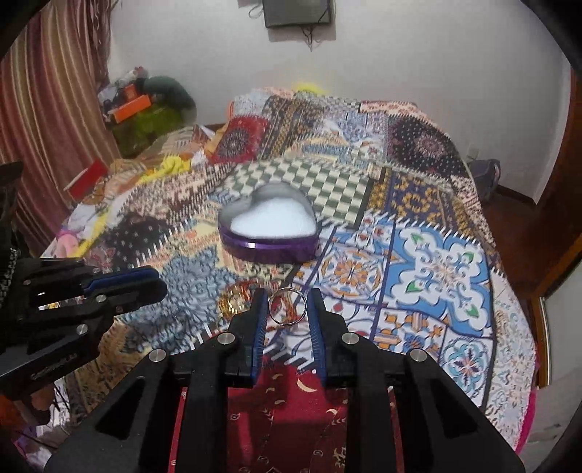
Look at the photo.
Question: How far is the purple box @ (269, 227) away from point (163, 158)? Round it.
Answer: 0.99 m

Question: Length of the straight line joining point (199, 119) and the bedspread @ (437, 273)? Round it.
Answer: 1.92 m

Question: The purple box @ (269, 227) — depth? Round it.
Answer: 0.23 m

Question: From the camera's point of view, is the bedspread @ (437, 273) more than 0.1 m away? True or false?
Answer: true

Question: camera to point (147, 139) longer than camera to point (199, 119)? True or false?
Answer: false

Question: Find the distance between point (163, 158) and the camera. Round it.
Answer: 0.93 m

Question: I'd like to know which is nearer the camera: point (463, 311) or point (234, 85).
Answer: point (463, 311)

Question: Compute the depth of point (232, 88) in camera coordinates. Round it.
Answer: 1.31 m

